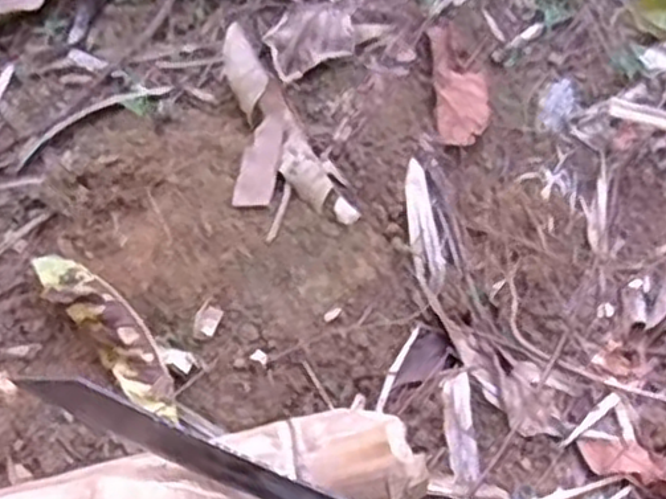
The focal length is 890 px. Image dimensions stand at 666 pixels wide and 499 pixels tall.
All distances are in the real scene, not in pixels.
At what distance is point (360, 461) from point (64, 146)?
389 millimetres

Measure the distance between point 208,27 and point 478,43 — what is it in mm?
248

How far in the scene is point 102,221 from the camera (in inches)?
28.56

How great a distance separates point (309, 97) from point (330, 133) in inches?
1.68

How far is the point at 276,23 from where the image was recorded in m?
0.846

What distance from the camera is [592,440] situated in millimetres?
643

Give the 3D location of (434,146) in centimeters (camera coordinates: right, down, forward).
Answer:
(8.9, -8.8, 77.7)

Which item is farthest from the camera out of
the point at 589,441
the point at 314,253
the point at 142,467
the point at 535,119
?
the point at 535,119

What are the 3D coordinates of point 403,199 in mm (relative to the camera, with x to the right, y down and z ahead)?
(60, -41, 756)

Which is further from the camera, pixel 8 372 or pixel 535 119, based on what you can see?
pixel 535 119

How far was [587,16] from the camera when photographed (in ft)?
2.822

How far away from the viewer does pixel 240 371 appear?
2.199ft

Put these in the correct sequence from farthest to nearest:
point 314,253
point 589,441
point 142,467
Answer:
point 314,253 → point 589,441 → point 142,467

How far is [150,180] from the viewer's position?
73.5 cm

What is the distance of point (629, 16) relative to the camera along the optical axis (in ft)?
2.827

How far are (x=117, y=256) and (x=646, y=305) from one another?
0.424 metres

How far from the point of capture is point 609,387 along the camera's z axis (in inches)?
26.30

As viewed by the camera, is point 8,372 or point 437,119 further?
point 437,119

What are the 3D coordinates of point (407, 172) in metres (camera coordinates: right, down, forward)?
(0.064, -0.064, 0.765)

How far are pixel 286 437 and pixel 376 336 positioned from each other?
0.449 feet

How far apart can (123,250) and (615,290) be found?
0.395 meters

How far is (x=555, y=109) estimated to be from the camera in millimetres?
808

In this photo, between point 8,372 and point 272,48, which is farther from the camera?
point 272,48
